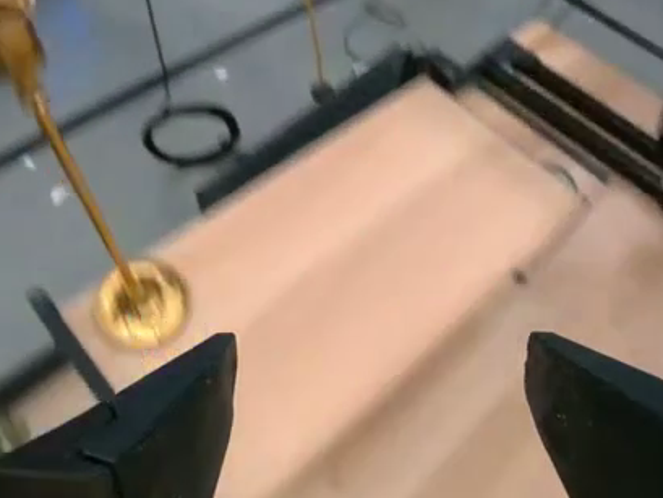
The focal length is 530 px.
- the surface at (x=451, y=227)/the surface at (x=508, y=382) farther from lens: surface at (x=508, y=382)
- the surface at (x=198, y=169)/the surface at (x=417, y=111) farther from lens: surface at (x=198, y=169)
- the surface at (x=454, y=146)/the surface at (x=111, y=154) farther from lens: surface at (x=111, y=154)
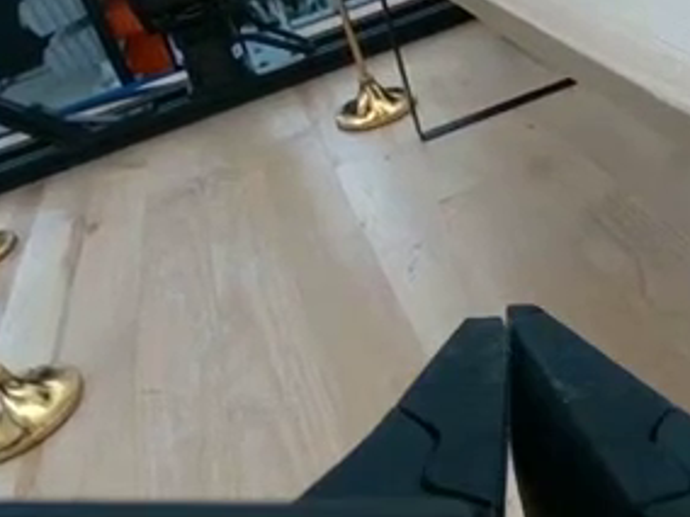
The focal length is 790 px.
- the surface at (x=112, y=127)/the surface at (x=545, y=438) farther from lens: surface at (x=112, y=127)
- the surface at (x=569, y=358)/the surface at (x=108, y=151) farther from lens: surface at (x=108, y=151)
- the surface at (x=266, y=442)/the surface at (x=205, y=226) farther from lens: surface at (x=205, y=226)
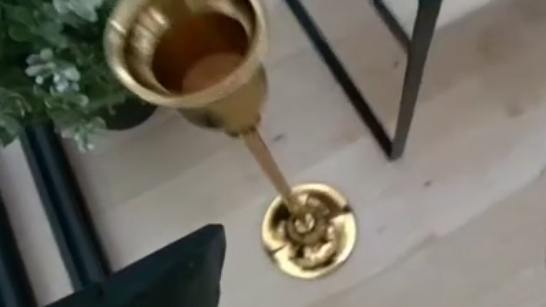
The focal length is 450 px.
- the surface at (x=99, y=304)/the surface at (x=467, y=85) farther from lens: surface at (x=467, y=85)
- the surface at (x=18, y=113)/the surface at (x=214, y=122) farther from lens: surface at (x=18, y=113)
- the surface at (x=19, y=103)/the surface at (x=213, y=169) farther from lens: surface at (x=213, y=169)
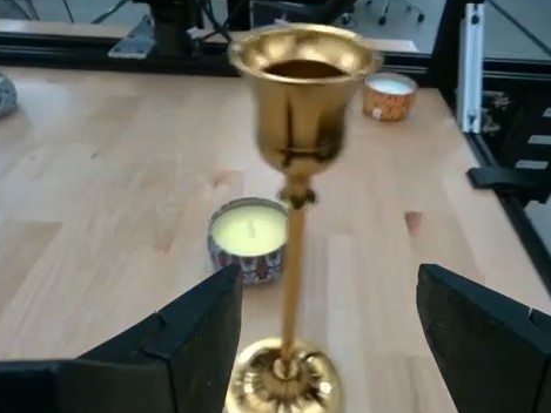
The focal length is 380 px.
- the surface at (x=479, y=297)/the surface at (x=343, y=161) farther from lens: surface at (x=343, y=161)
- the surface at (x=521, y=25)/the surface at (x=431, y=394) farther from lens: surface at (x=521, y=25)
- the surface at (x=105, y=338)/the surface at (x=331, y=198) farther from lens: surface at (x=331, y=198)
